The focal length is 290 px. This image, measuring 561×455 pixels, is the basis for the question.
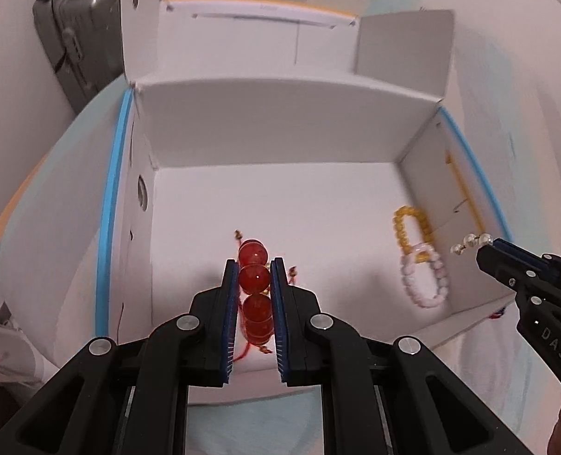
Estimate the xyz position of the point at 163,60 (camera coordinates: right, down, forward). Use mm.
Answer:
(-181, -263, 365)

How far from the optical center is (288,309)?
90mm

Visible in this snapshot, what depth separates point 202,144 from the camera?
282 millimetres

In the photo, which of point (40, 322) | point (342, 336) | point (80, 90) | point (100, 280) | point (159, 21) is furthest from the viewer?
point (80, 90)

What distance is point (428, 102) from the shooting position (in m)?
0.277

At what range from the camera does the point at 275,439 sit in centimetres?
22.3

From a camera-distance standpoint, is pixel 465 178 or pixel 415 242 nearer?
pixel 465 178

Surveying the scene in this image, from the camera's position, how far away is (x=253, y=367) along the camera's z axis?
0.239 metres

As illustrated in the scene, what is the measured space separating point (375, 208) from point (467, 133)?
336 mm

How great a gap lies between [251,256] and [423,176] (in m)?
0.298

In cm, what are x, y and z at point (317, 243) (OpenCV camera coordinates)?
(3.9, 1.7, 30.3)

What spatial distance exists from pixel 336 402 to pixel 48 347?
13.25 inches

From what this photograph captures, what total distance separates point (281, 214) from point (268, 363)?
15.5 cm

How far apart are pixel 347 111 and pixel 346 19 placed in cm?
27.6

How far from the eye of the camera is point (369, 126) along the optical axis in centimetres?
30.2

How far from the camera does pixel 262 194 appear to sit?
0.315 metres

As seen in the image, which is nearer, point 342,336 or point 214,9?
point 342,336

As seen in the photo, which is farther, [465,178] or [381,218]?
[381,218]

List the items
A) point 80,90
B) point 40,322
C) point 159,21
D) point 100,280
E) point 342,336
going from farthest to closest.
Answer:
point 80,90, point 159,21, point 40,322, point 100,280, point 342,336

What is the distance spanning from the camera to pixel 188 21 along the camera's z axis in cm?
33.9

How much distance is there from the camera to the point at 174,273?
25.9 cm

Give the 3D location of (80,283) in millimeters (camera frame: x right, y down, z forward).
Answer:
(-207, 64, 242)

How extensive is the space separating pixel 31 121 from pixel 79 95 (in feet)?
0.549
